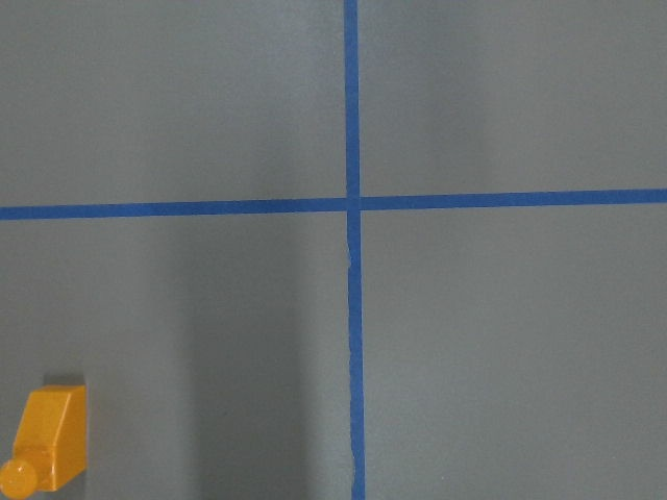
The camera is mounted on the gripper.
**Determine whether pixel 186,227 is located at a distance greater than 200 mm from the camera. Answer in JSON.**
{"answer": true}

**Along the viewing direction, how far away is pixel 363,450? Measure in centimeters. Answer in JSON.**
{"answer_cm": 35.4}

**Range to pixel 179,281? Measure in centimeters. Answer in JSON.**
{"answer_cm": 36.2}

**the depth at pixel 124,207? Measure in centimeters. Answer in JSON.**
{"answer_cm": 36.5}

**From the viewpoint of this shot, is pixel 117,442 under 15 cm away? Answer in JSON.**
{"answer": false}

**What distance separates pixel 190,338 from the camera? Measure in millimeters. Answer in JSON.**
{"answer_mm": 362}

